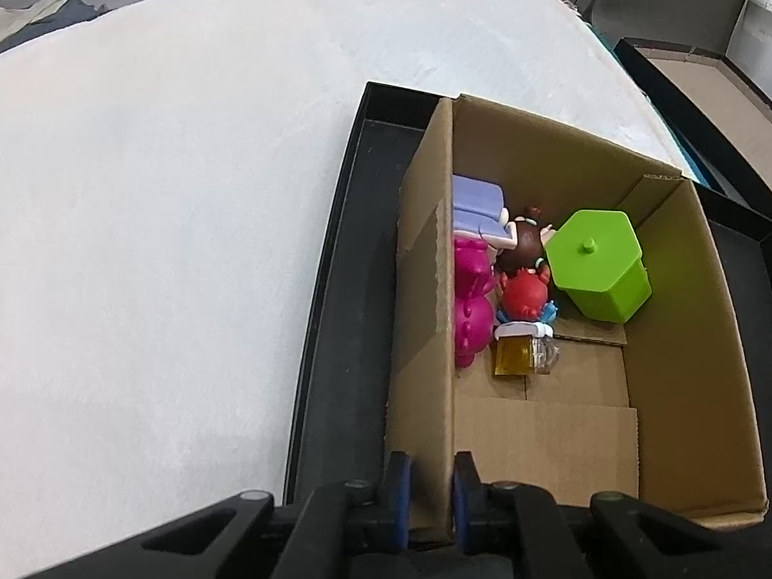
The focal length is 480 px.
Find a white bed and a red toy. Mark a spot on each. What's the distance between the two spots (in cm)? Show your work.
White bed: at (148, 210), depth: about 25.8 cm
Red toy: at (525, 293), depth: about 26.0 cm
Offset across the image: about 23.8 cm
Depth offset = 26.0 - 25.8 = 0.2 cm
Total distance = sqrt(offset across the image^2 + depth offset^2) = sqrt(23.8^2 + 0.2^2) = 23.8 cm
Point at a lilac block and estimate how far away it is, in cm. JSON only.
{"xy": [477, 206], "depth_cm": 25.8}
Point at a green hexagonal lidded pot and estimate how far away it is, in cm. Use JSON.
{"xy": [599, 271], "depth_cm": 25.3}
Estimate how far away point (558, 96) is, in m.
0.409
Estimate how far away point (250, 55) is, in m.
0.329
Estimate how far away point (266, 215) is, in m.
0.280
